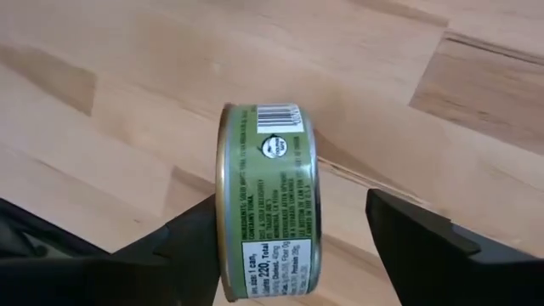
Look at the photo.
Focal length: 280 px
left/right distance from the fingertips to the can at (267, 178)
left 1.3 cm
